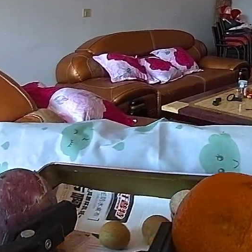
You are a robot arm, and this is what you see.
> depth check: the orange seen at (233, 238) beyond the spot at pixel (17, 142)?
No
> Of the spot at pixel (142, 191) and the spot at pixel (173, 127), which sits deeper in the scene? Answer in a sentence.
Of the pair the spot at pixel (142, 191) and the spot at pixel (173, 127), the one farther out is the spot at pixel (173, 127).
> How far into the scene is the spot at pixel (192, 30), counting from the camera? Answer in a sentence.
From the viewpoint of this photo, the spot at pixel (192, 30) is 406.4 cm away.
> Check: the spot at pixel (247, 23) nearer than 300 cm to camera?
No
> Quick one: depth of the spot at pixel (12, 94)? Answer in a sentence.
The spot at pixel (12, 94) is at a depth of 131.6 cm.
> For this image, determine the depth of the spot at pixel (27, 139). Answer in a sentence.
Seen from the camera, the spot at pixel (27, 139) lies at a depth of 38.3 cm.
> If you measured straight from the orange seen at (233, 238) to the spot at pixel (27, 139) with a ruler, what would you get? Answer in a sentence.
The Euclidean distance from the orange seen at (233, 238) to the spot at pixel (27, 139) measures 34.4 cm.
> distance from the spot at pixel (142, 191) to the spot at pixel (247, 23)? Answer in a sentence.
From the spot at pixel (142, 191) to the spot at pixel (247, 23) it is 424.9 cm.
